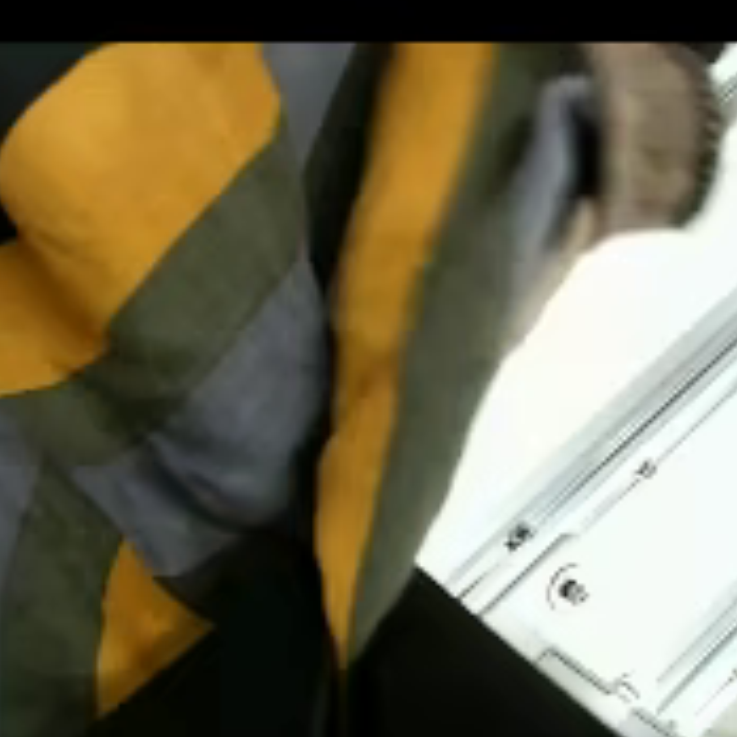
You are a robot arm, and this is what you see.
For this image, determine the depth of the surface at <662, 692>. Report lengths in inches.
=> 17.4 inches.
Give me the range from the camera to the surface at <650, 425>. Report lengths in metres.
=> 0.402 metres.
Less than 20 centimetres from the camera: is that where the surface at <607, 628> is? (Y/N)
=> N.
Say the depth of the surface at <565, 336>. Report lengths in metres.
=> 0.373 metres.
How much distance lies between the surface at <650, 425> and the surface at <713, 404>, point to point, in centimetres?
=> 3.3 centimetres.
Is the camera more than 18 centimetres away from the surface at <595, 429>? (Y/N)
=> Y.
